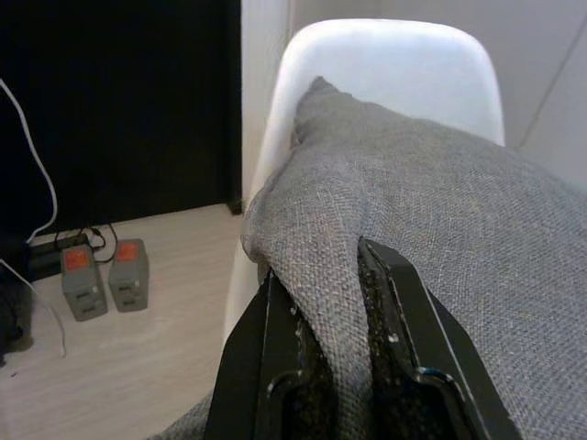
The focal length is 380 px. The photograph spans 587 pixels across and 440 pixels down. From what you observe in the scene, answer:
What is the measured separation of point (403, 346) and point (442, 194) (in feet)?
0.285

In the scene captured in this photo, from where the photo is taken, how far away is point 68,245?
3.349 ft

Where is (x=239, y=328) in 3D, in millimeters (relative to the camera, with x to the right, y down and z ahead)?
(-11, 21, 70)

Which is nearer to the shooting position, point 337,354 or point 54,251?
point 337,354

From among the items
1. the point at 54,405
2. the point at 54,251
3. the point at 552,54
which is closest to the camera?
the point at 552,54

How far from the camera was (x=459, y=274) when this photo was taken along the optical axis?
11.1 centimetres

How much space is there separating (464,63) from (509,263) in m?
0.380

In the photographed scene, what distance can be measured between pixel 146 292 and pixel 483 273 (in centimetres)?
98.3

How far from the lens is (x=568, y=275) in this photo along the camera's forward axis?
115 millimetres

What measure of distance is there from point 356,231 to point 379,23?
367 mm

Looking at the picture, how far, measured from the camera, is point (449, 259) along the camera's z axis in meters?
0.115

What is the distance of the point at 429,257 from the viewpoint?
0.378 ft

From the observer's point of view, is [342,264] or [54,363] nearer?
[342,264]

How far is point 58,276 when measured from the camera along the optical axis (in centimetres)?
99.5

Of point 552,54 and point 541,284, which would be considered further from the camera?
point 552,54

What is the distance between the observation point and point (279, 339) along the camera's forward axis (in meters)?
0.065

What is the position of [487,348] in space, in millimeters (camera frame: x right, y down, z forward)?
(47, 32, 91)

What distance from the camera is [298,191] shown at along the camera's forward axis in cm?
10.9

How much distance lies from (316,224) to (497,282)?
59mm

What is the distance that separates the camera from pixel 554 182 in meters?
0.149

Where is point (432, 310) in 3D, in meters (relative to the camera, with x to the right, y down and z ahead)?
(0.025, 0.017, 0.069)

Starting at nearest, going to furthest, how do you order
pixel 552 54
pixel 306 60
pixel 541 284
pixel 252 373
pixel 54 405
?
pixel 252 373
pixel 541 284
pixel 306 60
pixel 552 54
pixel 54 405
